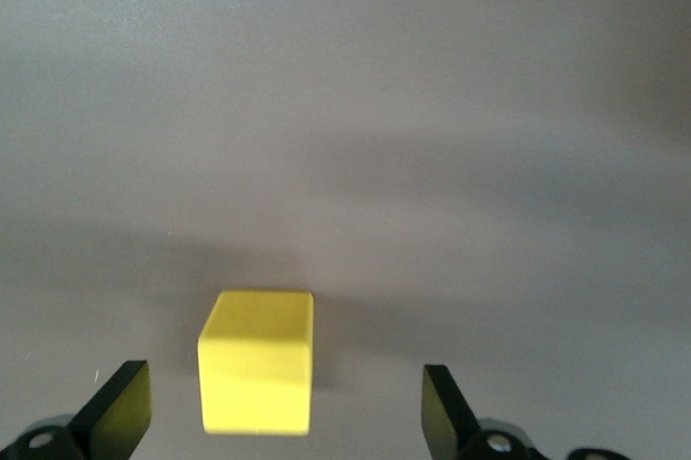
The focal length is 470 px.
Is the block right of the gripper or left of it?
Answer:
left
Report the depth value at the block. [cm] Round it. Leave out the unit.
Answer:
20
